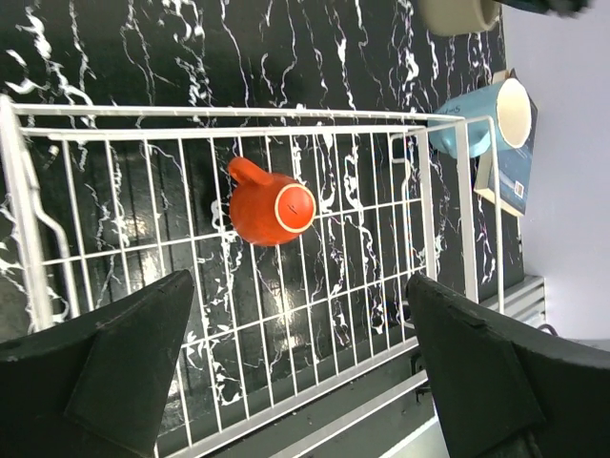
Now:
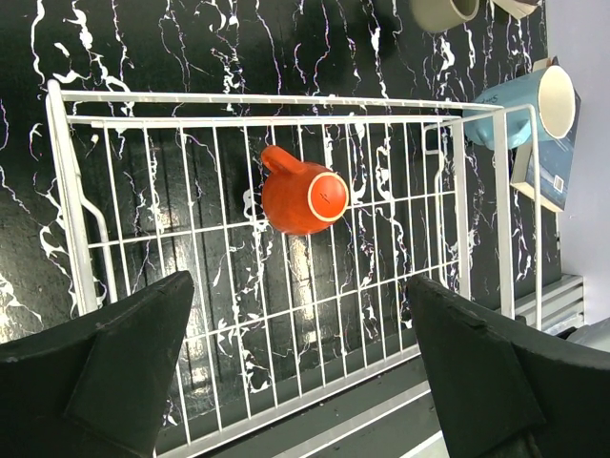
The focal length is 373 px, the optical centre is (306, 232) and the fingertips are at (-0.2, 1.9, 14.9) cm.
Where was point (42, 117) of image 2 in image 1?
out of view
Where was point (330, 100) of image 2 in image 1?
[297, 113]
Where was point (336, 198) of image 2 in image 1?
[304, 209]
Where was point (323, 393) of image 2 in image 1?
[295, 402]
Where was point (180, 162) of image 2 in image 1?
[145, 174]
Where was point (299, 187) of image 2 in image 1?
[267, 199]
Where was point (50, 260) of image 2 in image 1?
[5, 278]
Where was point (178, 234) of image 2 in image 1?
[144, 247]
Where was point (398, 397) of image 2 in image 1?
[371, 402]
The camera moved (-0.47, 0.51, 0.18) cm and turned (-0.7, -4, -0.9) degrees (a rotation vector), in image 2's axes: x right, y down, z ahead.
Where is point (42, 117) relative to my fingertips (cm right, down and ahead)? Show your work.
Match in image 1: out of view, so can't triangulate
Depth by eye ≈ 27.4 cm
Right of the camera ≈ -19.7 cm
Down from the camera ≈ -8.5 cm
From the fingertips = (right, down, depth) - fingertips = (-19.7, -8.5, 27.4) - (-0.2, 1.9, 14.9) = (-19.5, -10.4, 12.5) cm
If I closed now, would that point be between the fingertips? no
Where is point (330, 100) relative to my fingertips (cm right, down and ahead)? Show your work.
Match in image 1: (297, 113)
Lens distortion: small
With the camera's turn undone = (297, 113) rotated by (0.7, 4, 0.9) degrees = (325, 108)
Parallax in y = 108 - 100 = 8 px, too small to triangulate
Depth by eye ≈ 27.6 cm
Right of the camera = (x - centre x) · depth / focal length = (330 - 306) · 27.6 / 373 = 1.8 cm
Down from the camera = (y - centre y) · depth / focal length = (100 - 232) · 27.6 / 373 = -9.8 cm
From the fingertips = (right, down, depth) - fingertips = (1.8, -9.8, 27.6) - (-0.2, 1.9, 14.9) = (2.0, -11.7, 12.7) cm
If I closed now, would that point be between the fingertips? no
